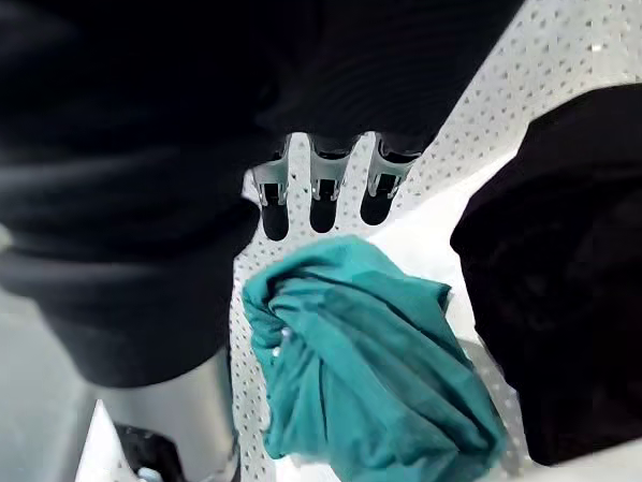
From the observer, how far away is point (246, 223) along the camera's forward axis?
6.5 cm

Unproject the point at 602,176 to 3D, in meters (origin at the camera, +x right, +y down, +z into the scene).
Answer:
(0.132, -0.030, 0.157)

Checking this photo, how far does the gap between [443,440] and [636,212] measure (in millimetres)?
154

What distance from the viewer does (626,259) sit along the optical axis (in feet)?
0.497

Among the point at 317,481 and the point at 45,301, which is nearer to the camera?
the point at 45,301

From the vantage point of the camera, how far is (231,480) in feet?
0.273

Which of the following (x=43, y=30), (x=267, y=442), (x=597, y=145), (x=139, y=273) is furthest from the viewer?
(x=267, y=442)

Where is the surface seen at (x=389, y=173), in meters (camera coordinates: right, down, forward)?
(0.027, -0.026, 0.130)

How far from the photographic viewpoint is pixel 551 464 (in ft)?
0.516

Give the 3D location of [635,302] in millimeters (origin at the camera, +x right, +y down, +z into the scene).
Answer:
(143, 28, 149)

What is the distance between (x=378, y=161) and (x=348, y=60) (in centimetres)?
7.3

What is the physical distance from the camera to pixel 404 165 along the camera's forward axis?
12.0 centimetres

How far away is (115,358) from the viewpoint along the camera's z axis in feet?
0.201

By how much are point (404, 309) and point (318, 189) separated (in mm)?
139

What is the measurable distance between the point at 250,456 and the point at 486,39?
35.3cm

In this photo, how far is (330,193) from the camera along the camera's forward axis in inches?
6.22

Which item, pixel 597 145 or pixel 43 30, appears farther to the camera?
pixel 597 145

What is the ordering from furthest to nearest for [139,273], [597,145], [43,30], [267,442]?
[267,442]
[597,145]
[139,273]
[43,30]

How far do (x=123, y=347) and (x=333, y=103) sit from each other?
0.061 m

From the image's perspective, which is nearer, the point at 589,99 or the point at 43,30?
the point at 43,30

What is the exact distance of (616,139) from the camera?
0.510 feet

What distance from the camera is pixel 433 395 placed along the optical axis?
0.205 metres
